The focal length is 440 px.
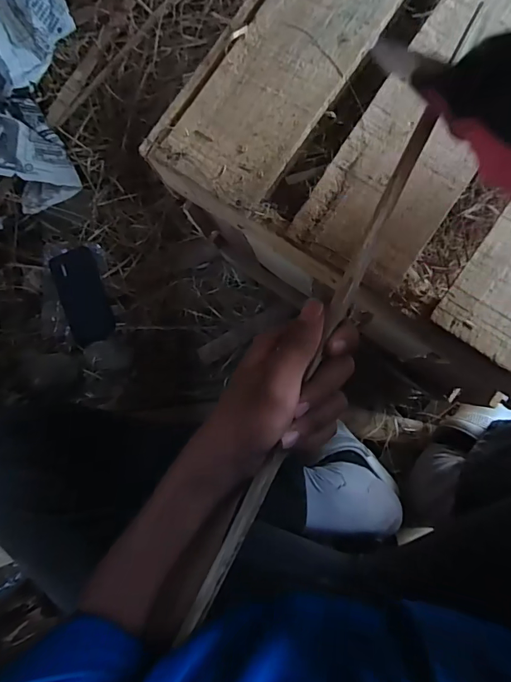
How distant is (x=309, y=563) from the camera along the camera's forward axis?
1.562 ft

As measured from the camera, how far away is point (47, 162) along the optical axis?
763 mm

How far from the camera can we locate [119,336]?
2.530 feet

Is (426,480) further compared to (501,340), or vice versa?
(426,480)

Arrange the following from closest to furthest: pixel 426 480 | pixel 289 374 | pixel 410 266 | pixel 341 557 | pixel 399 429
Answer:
pixel 289 374 → pixel 410 266 → pixel 341 557 → pixel 426 480 → pixel 399 429

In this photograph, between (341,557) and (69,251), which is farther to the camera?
(69,251)

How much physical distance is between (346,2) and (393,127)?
0.11 m

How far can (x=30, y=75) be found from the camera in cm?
74.9

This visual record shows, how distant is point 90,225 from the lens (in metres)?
0.78

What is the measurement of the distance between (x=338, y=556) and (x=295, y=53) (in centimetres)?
49.9

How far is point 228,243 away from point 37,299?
1.334 feet

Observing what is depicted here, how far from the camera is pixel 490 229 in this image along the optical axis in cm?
30.6

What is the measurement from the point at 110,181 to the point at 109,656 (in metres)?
0.73

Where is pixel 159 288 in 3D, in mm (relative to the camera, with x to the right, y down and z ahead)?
(-161, -88, 738)

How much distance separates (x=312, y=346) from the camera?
28.1cm

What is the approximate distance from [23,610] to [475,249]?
0.91m

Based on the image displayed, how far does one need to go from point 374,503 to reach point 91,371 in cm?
50.9

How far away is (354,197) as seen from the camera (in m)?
0.32

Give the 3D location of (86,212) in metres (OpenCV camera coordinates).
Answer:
(-0.303, -0.231, 0.787)

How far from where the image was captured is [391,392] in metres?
0.68

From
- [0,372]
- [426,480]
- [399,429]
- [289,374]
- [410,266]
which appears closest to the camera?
[289,374]

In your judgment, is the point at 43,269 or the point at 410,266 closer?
the point at 410,266

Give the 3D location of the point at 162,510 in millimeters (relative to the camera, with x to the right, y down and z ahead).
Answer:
(-72, 131, 338)
